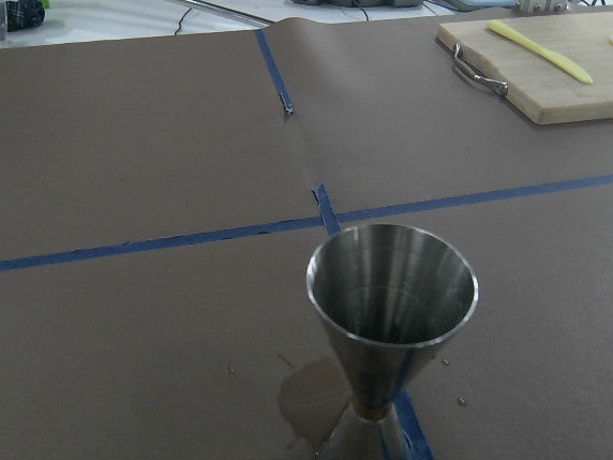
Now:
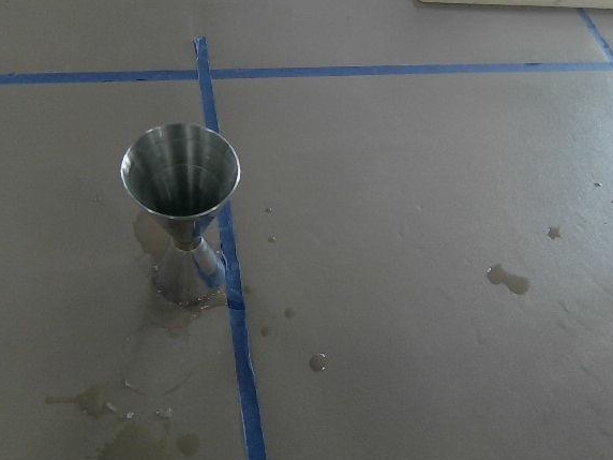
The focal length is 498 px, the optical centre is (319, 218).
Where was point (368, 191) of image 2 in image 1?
[565, 324]
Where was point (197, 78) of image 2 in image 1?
[323, 224]
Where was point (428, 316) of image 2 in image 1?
out of view
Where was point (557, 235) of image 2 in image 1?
out of view
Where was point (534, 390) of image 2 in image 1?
out of view
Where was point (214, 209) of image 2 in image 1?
[453, 330]
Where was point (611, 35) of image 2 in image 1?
out of view
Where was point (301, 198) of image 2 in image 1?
[483, 343]
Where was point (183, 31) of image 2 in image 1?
[300, 183]
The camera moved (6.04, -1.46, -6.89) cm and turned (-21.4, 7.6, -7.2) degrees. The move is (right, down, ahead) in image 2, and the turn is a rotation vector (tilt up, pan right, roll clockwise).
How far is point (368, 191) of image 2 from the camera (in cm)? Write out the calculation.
Same point in image 1: (565, 324)
Lens distortion: small
With the camera's turn undone = (565, 324) rotated by (21.4, -7.6, 7.2) degrees = (481, 159)
Shift in x = 481 - 368 = 113 px
Pixels from centre = 481 - 319 = 162 px
Depth = (focal length × move right - pixels from centre × move ahead) / shift = (498 × 6.04 - 162 × (-6.89)) / 113 = (3007.92 - (-1116.18)) / 113 = 4124.1 / 113 = 36.5 cm
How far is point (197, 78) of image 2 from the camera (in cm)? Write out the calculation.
Same point in image 1: (323, 224)
Lens distortion: small
With the camera's turn undone = (323, 224) rotated by (21.4, -7.6, 7.2) degrees = (266, 25)
Shift in x = 266 - 197 = 69 px
Pixels from centre = 266 - 319 = -53 px
Depth = (focal length × move right - pixels from centre × move ahead) / shift = (498 × 6.04 - (-53) × (-6.89)) / 69 = (3007.92 - 365.17) / 69 = 2642.75 / 69 = 38.3 cm
